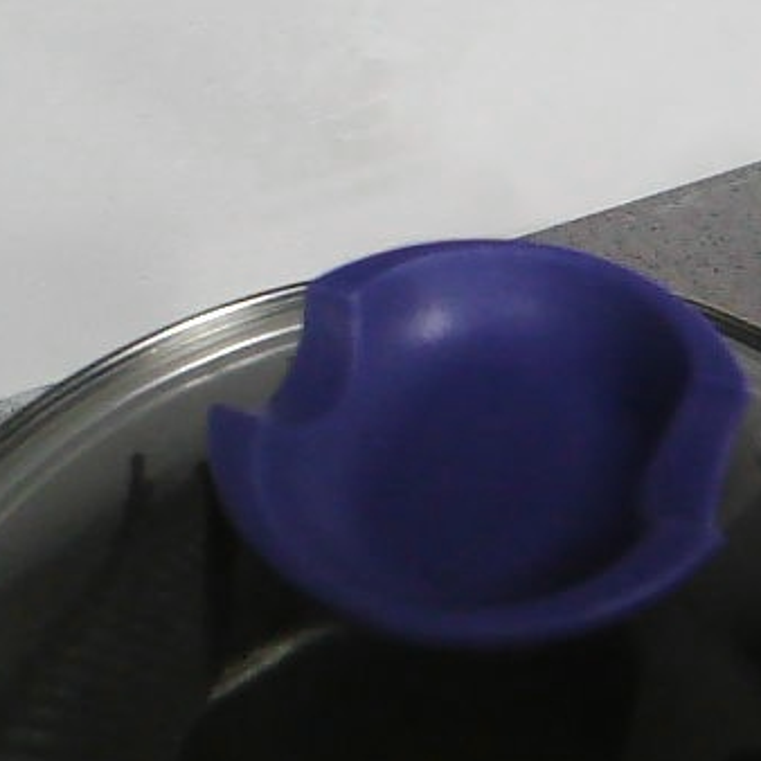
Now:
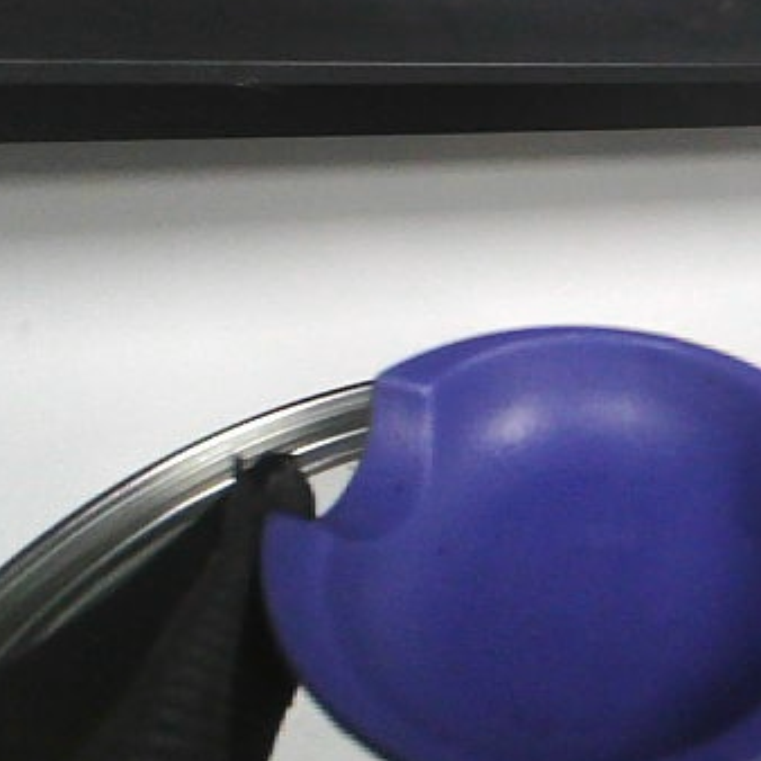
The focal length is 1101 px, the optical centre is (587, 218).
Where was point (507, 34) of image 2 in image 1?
out of view
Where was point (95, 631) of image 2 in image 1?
on the gripper
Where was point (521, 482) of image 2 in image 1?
moved
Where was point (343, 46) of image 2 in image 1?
out of view
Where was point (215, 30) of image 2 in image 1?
out of view
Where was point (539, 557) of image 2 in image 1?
moved
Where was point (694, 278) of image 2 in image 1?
out of view
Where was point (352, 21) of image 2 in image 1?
out of view
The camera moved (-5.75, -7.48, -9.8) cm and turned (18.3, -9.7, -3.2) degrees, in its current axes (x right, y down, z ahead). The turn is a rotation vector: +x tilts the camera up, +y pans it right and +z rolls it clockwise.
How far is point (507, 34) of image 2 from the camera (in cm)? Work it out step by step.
Match in image 1: out of view, so can't triangulate
Depth by eye: about 35.8 cm
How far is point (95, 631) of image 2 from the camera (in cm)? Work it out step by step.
Match in image 1: it moves with the camera, so can't triangulate
Depth by eye: about 7.2 cm
